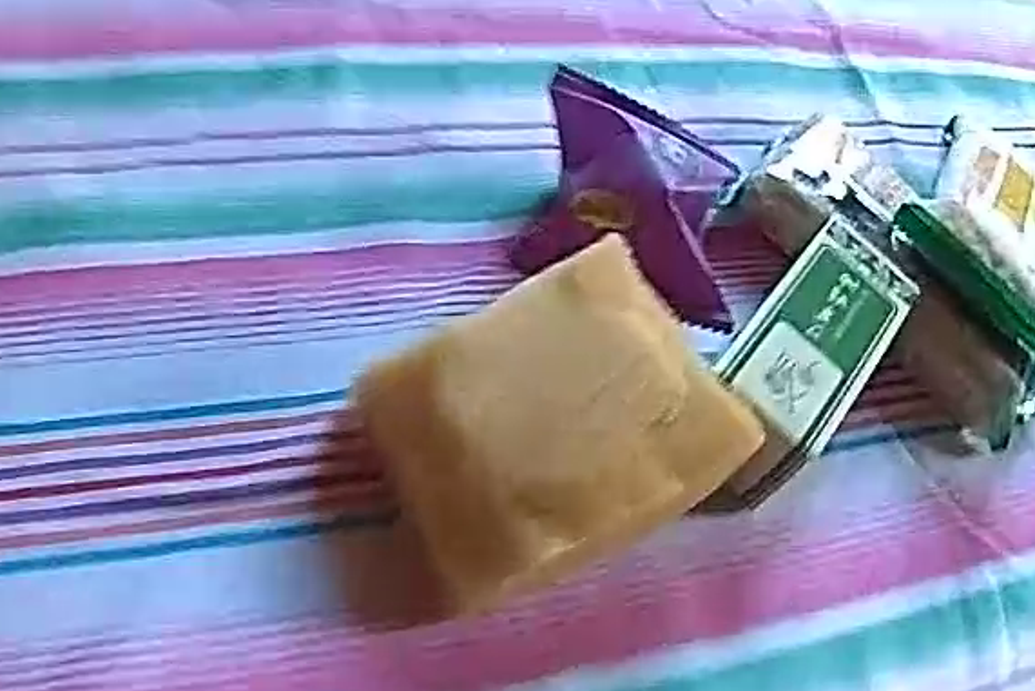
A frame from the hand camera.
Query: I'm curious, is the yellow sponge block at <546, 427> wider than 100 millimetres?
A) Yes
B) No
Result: B)
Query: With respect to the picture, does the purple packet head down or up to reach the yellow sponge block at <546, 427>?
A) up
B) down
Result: B)
